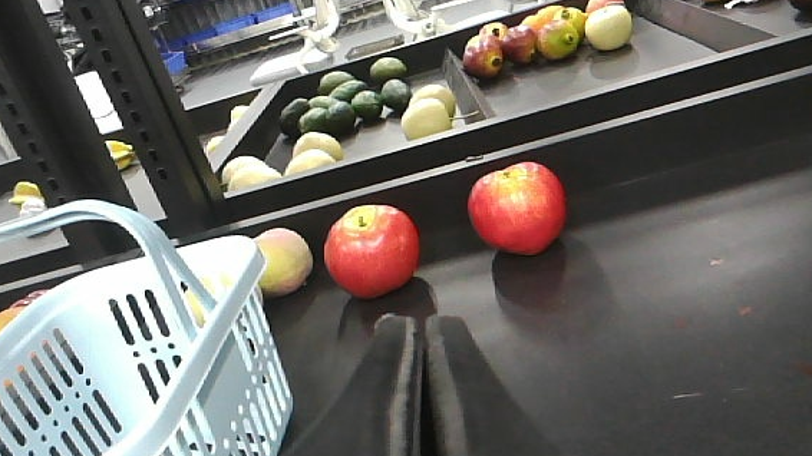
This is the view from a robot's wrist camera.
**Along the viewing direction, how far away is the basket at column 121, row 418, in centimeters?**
~60.9 centimeters

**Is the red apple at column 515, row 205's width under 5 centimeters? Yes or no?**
No

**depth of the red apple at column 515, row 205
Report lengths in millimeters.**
~682 millimeters

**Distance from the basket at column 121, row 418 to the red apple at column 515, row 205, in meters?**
~0.396 meters

